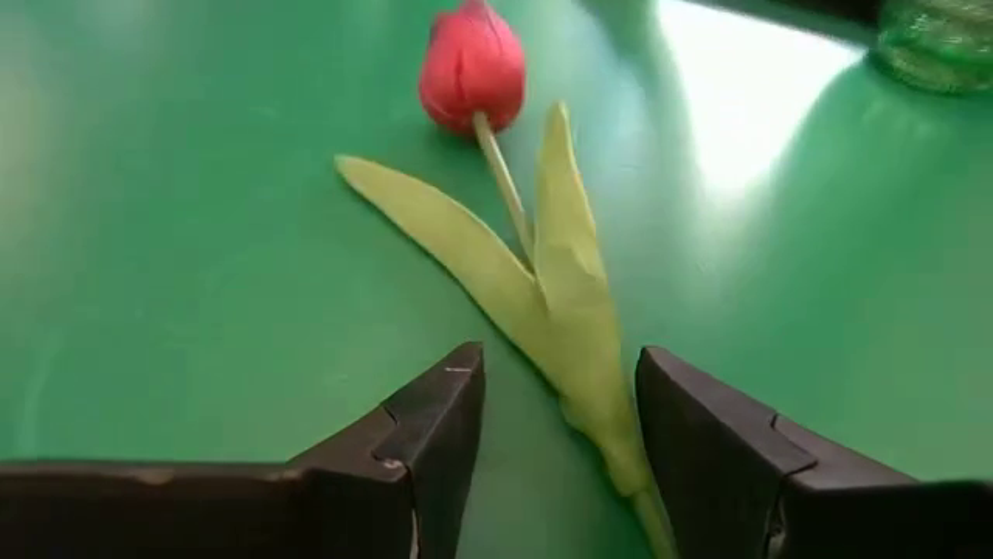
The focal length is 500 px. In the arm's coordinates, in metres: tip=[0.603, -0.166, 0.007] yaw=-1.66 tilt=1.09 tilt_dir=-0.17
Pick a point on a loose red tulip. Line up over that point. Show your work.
Loose red tulip: pixel (472, 70)
Going straight down, the gripper lands at: (547, 372)
Gap right in the picture ~ -0.023 m
Gap up in the picture ~ 0.079 m
Picture right, in the arm's axes = (cos(yaw), sin(yaw)) = (cos(-1.66), sin(-1.66)) = (-0.089, -0.996)
Picture up, in the arm's axes = (-sin(yaw), cos(yaw)) = (0.996, -0.089)
Move = gap right * picture right + gap up * picture up = -0.023 * (-0.089, -0.996) + 0.079 * (0.996, -0.089) = (0.081, 0.016) m
Target = tip + move = (0.603, -0.166) + (0.081, 0.016) = (0.684, -0.150) m
Length of the move = sqrt(0.081**2 + 0.016**2) = 0.083 m
Lined up before the move (within 0.02 m)? 0.083 >= 0.02, so no
